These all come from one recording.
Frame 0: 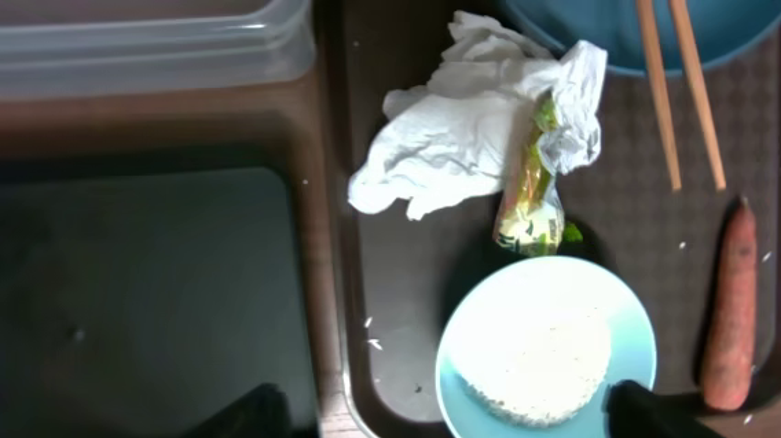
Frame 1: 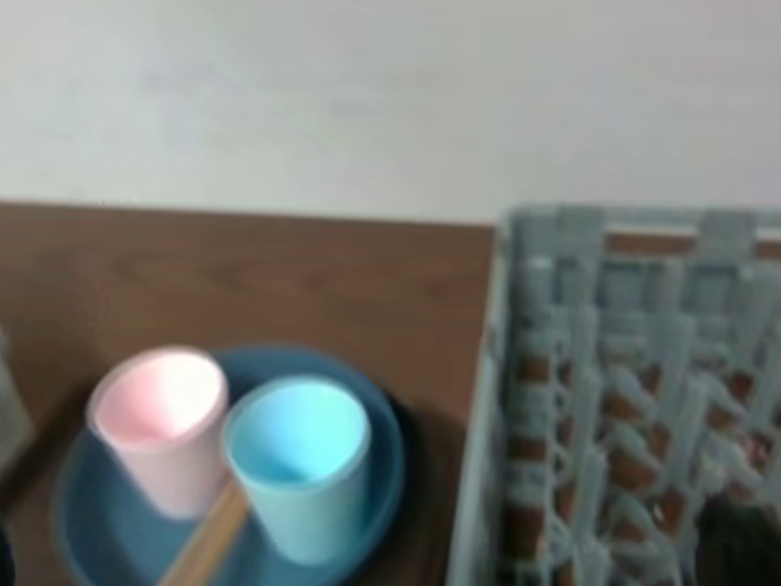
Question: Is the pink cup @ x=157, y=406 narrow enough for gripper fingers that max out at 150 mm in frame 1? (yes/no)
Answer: Yes

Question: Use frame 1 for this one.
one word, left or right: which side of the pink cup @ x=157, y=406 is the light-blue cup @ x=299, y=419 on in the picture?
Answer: right

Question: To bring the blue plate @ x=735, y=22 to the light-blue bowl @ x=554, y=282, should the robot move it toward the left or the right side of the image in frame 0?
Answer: left

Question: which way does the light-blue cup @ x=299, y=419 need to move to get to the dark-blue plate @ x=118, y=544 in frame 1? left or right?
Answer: left

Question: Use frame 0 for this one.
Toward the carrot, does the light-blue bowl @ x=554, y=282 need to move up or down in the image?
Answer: down

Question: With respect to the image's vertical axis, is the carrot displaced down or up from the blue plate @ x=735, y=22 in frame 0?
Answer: down

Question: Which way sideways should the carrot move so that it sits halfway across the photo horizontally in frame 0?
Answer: left

